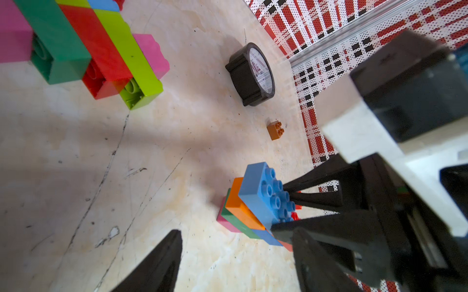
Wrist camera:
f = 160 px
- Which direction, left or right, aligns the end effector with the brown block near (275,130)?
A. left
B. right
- B.
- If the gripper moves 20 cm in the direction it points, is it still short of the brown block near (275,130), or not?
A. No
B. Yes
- B.
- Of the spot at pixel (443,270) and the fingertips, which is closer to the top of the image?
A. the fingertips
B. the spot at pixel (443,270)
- A.
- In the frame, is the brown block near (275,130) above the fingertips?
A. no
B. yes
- B.
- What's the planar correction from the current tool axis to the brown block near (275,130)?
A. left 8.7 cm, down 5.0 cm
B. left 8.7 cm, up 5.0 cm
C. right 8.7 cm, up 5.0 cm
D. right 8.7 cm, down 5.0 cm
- D.
